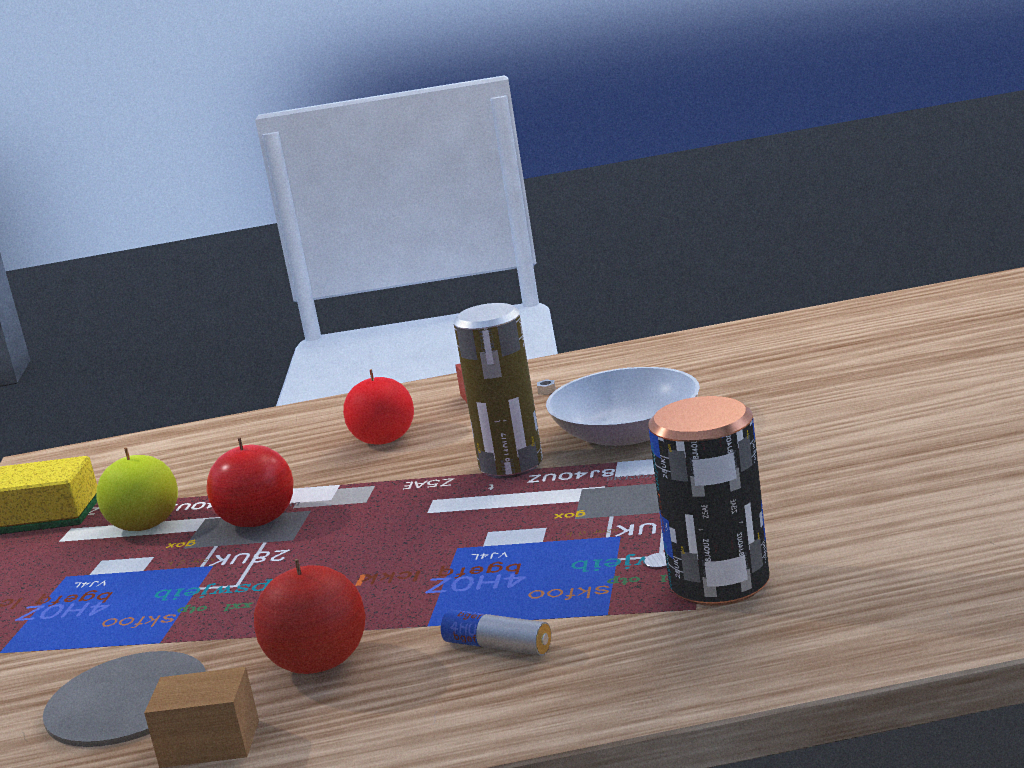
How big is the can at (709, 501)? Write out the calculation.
Actual size ≈ 13.3 cm
Edges: (698, 397), (721, 604)
Apparent size = √((721 - 698)² + (604 - 397)²) = 208 px
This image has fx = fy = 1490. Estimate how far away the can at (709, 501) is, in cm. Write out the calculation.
Depth = focal length × actual size / apparent size = 1490 × 13.3 / 208 = 95.3 cm
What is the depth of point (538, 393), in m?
1.37
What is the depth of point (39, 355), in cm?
441.1
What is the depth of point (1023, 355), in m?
1.27
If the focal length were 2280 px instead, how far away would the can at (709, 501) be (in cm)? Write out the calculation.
Depth = focal length × actual size / apparent size = 2280 × 13.3 / 208 = 145.8 cm
